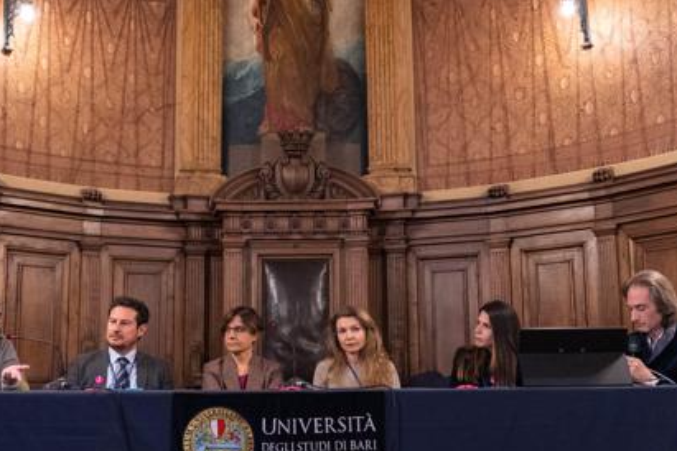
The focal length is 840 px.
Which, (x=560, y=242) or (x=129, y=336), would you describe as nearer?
(x=129, y=336)

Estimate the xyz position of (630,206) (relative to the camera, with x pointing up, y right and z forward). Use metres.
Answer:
(0.17, 2.61, 7.71)

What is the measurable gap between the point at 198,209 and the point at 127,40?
6.51 ft

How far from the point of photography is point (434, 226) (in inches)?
339

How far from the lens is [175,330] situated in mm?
8344

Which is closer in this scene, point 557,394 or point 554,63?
point 557,394

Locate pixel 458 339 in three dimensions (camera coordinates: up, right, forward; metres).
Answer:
(-1.14, 1.19, 8.40)

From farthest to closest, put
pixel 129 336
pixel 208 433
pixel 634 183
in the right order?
1. pixel 634 183
2. pixel 129 336
3. pixel 208 433

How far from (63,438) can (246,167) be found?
5.91 metres

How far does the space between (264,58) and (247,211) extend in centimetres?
170

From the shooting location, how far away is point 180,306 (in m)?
8.42

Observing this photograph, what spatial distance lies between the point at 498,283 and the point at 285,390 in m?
5.36

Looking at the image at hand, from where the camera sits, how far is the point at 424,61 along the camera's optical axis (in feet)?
29.7

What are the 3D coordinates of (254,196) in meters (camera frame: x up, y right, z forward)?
(0.29, -0.85, 8.46)

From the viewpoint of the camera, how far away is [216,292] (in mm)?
8450

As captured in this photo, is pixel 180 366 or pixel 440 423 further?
pixel 180 366

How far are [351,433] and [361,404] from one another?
0.12 meters

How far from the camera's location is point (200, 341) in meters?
8.30

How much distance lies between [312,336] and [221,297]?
39.9 inches

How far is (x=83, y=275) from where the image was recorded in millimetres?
8155

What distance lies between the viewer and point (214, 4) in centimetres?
900

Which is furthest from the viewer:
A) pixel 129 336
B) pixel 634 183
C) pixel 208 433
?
pixel 634 183

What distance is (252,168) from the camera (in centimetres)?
860
